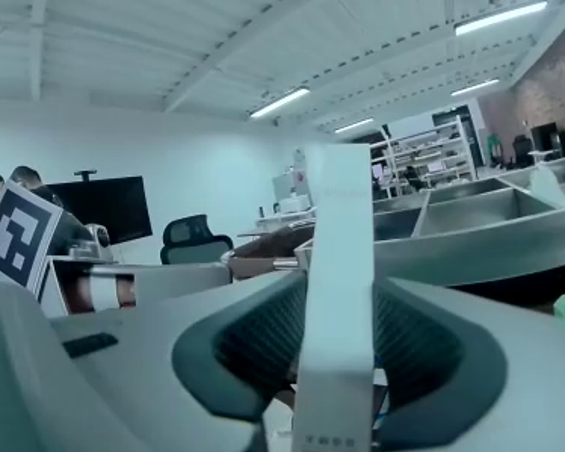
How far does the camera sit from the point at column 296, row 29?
1.82 m

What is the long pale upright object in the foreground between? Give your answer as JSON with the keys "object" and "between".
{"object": "long pale upright object", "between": "two dark gripper fingers"}

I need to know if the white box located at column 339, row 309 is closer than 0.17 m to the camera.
yes

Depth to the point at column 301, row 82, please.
3.13 m

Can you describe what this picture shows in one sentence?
It is a tilted, wide-angle view of a bright indoor workspace, with a pale upright object between two dark gripper fingers in front, and a monitor, an office chair, bins and shelves behind.

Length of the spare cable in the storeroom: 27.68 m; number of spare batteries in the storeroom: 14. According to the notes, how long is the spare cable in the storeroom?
The spare cable in the storeroom is 27.68 m long.

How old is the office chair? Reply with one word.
Unknown

